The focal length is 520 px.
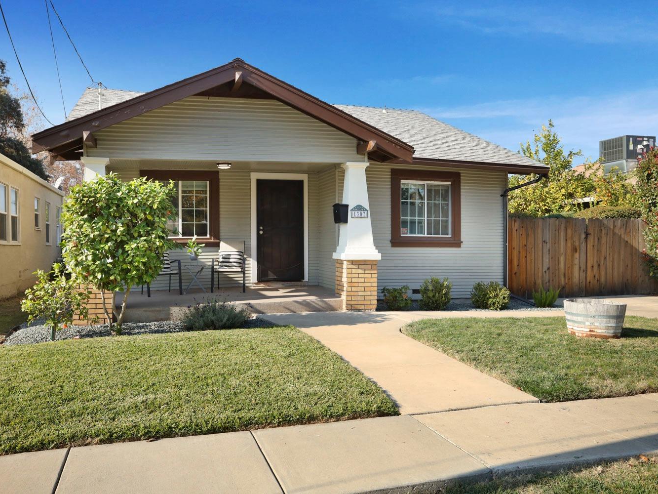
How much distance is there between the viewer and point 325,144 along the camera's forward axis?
8609 mm

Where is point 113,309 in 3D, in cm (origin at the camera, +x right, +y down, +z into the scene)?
(-290, 84, 702)

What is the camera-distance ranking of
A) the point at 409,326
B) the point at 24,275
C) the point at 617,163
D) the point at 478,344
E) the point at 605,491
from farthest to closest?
the point at 617,163 → the point at 24,275 → the point at 409,326 → the point at 478,344 → the point at 605,491

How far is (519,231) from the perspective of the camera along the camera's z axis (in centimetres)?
1157

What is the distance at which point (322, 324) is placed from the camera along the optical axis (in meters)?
7.48

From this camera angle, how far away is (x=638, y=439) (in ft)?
11.8

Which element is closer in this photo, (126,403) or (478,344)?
(126,403)

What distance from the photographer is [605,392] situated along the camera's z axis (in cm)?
459

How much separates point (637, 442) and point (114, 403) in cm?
368

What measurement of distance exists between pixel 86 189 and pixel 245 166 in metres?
4.19

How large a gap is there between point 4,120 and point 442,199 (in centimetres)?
2148

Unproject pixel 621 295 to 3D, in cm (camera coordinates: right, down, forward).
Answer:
(681, 112, 1232)

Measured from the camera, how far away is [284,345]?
586cm

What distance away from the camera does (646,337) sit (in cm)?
672

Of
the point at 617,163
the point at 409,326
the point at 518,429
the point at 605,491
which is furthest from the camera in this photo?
the point at 617,163

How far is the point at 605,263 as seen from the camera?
12238mm

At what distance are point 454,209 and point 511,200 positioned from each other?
8354mm

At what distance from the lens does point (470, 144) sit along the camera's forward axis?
1186 centimetres

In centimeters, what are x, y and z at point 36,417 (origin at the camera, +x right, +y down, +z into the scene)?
(-204, 118, 362)

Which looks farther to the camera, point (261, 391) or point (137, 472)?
point (261, 391)

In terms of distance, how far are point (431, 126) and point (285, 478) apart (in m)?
11.3

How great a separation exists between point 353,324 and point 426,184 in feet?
15.3

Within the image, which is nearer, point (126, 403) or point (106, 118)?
point (126, 403)
